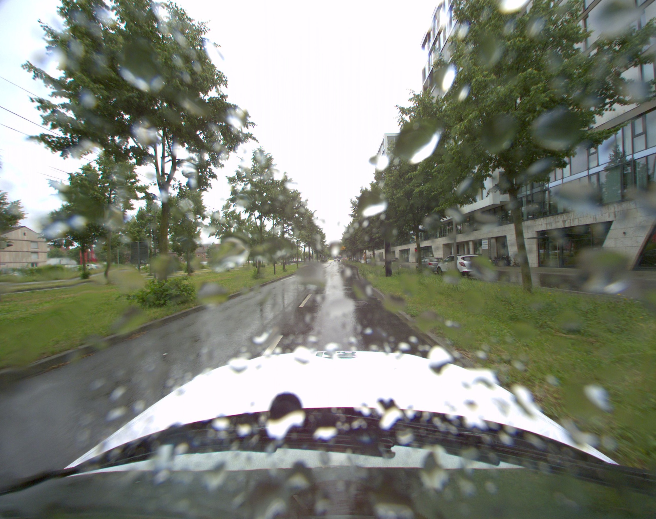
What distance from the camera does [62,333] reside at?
4476 millimetres

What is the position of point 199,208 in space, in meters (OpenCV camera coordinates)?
(-14.56, -5.39, 26.90)

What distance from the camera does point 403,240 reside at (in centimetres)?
2102

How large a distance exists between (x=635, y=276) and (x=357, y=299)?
606 inches

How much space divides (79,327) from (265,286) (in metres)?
8.91

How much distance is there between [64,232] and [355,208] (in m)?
30.7

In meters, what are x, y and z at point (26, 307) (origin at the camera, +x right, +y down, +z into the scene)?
(-9.88, 1.58, 7.92)

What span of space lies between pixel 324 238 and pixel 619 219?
54.7 metres

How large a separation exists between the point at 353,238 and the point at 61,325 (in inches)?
1750

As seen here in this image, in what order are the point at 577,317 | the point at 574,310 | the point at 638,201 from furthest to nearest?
the point at 638,201, the point at 574,310, the point at 577,317

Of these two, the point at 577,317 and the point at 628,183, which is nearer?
the point at 577,317

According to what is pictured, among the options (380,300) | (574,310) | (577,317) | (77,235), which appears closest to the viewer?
(577,317)

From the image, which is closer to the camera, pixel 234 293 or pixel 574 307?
pixel 574 307

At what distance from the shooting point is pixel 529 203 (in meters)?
24.2

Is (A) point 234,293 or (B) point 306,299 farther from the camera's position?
(A) point 234,293

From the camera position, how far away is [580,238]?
19391 mm

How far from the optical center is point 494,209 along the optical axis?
101 feet

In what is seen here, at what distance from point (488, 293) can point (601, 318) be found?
3.03m

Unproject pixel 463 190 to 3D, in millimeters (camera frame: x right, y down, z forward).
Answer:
(4717, -2411, 8853)

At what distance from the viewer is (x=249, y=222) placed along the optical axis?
1926 inches

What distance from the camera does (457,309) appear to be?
6330 millimetres

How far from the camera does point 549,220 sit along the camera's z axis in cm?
2187

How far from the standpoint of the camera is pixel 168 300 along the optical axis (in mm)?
7792
